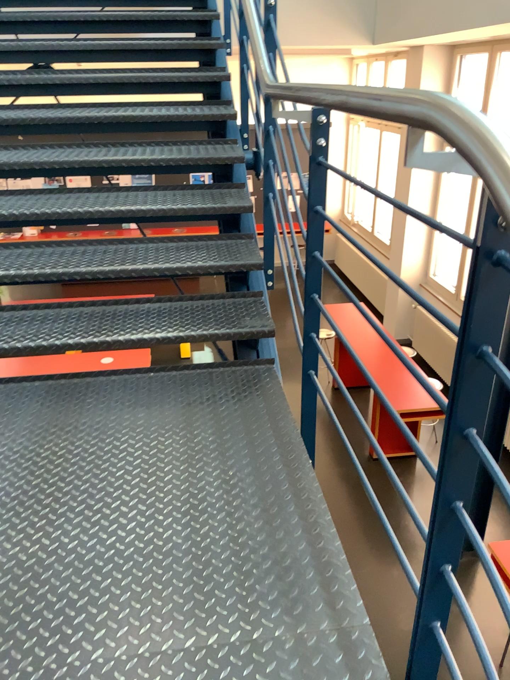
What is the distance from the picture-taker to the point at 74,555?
132 centimetres

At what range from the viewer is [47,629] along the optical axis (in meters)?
1.15

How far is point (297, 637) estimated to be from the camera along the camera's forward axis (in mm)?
1126

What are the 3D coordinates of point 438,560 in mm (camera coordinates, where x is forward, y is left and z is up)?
(951, -308, -381)

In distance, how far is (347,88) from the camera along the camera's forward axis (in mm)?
864

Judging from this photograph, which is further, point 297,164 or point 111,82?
point 111,82

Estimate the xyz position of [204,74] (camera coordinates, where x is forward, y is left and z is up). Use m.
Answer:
(3.12, 0.27, 1.42)

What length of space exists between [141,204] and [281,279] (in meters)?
0.80

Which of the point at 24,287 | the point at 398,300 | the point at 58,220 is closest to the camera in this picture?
the point at 398,300

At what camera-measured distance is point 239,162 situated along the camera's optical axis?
269 centimetres

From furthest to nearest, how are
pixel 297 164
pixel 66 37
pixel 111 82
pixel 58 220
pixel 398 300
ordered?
pixel 66 37 > pixel 111 82 > pixel 58 220 > pixel 297 164 > pixel 398 300

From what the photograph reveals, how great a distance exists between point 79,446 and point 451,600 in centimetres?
116

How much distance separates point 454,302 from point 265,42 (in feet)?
4.03

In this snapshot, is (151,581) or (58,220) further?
(58,220)

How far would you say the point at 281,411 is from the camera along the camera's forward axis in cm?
189

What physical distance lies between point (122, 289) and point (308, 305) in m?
0.92

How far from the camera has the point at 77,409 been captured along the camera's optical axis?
75.2 inches

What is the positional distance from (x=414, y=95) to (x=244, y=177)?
2.04m

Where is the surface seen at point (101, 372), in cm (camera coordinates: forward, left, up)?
(210, 57, -15)

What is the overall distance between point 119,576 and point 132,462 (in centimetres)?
42

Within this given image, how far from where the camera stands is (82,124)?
116 inches

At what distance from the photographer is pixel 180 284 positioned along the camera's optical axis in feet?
7.84

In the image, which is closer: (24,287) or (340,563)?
(340,563)
